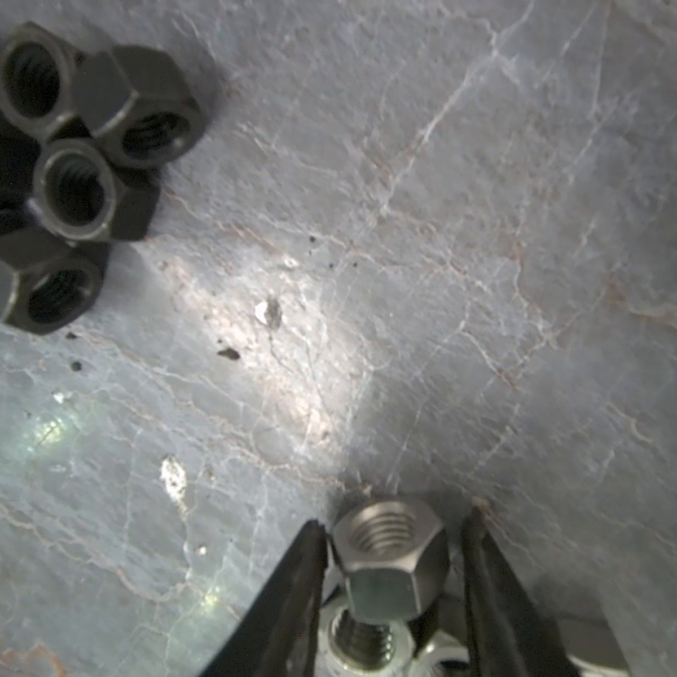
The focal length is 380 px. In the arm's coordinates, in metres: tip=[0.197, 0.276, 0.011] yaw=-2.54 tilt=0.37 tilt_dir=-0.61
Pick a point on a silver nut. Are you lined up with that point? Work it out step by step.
Silver nut: pixel (359, 647)
Where the gripper would land: (385, 547)
Error right in the image ≈ -0.006 m
Error up in the image ≈ -0.020 m
Image right, in the arm's axes = (cos(yaw), sin(yaw)) = (cos(-2.54), sin(-2.54)) = (-0.824, -0.566)
Image up, in the arm's axes = (-sin(yaw), cos(yaw)) = (0.566, -0.824)
Move = error right · image right + error up · image up = -0.006 · (-0.824, -0.566) + (-0.020) · (0.566, -0.824) = (-0.006, 0.020) m
New position = tip + move = (0.197, 0.276) + (-0.006, 0.020) = (0.191, 0.296) m
Distance to move = √((-0.006)² + 0.020²) = 0.021 m
Lined up (within 0.02 m)? 0.021 ≥ 0.02, so no
